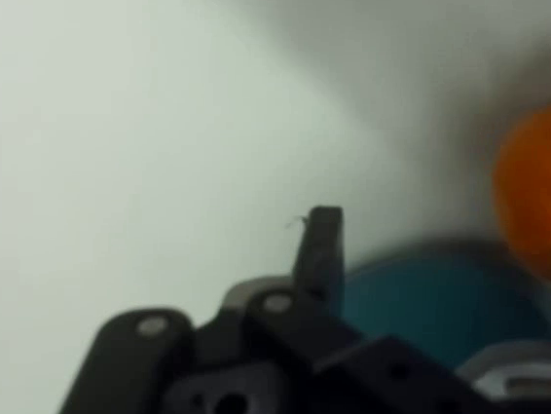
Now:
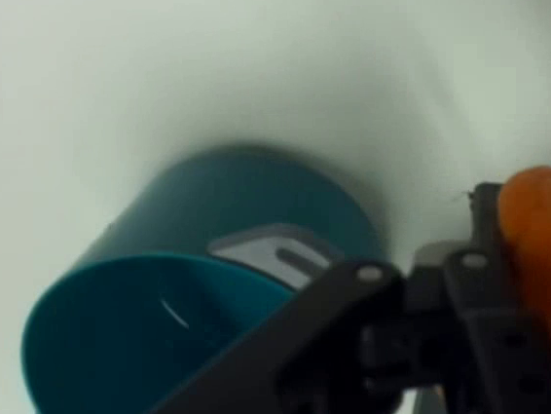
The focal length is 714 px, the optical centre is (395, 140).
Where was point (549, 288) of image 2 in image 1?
moved
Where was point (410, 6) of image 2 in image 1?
[502, 23]
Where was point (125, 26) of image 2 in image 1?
[189, 187]
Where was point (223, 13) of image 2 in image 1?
[293, 124]
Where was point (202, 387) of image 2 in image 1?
on the gripper
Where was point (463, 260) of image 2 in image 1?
on the gripper
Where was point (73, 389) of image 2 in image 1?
out of view
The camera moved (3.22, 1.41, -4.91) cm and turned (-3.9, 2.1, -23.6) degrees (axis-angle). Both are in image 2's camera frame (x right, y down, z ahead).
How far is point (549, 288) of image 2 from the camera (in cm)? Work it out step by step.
Same point in image 1: it moved, so can't triangulate
Depth by eye: about 14.1 cm
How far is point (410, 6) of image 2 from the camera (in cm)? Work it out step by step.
Same point in image 1: (502, 23)
Lens distortion: small
With the camera's turn undone = (502, 23) rotated by (3.9, -2.1, 23.6) degrees = (525, 23)
Shift in x = 525 - 410 = 115 px
Pixels from centre = 525 - 395 = 130 px
Depth = (focal length * move right - pixels from centre * move ahead) / shift = (714 * 3.22 - 130 * (-4.91)) / 115 = (2299.08 - (-638.3)) / 115 = 2937.38 / 115 = 25.5 cm
